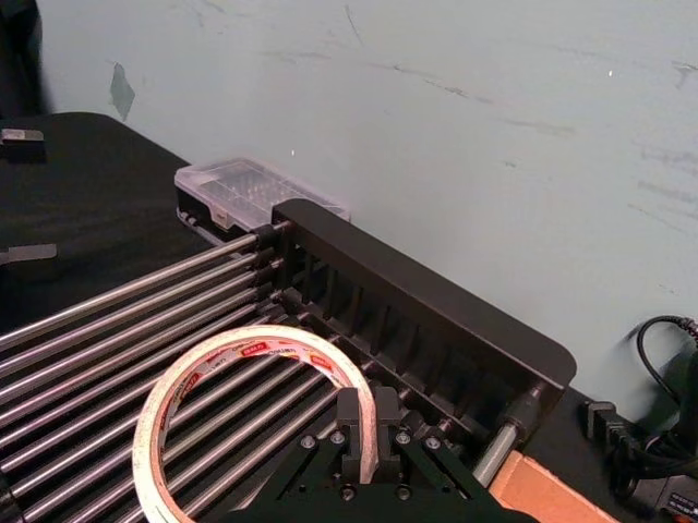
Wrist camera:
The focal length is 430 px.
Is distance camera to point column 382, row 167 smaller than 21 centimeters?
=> nope
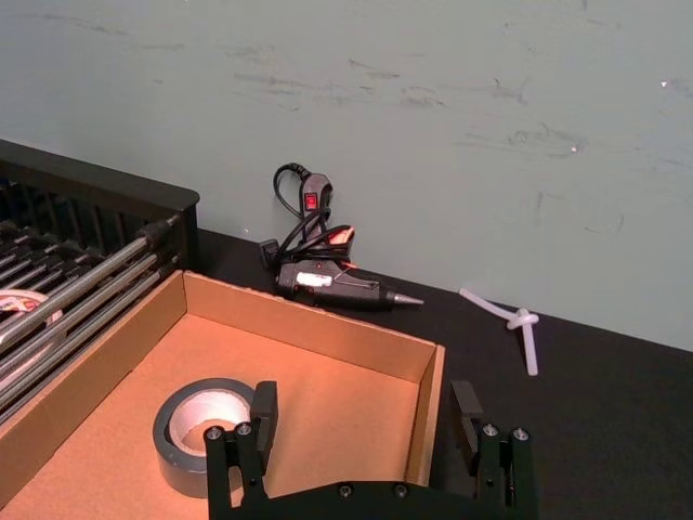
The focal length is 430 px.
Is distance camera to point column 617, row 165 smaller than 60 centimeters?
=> yep
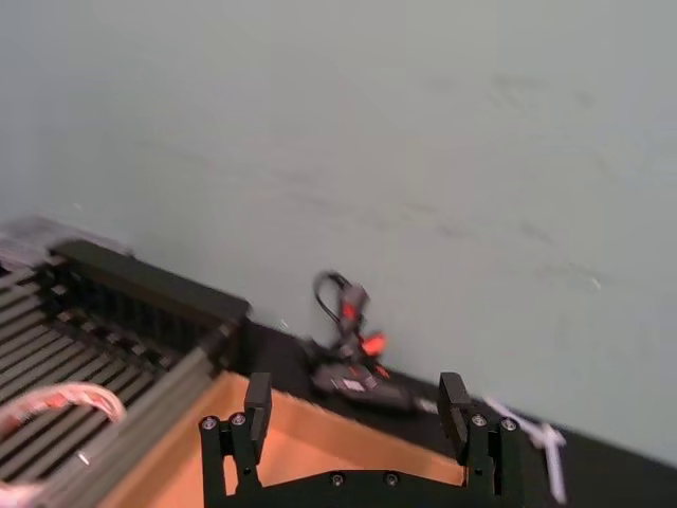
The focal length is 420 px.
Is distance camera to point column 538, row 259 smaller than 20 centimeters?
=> nope
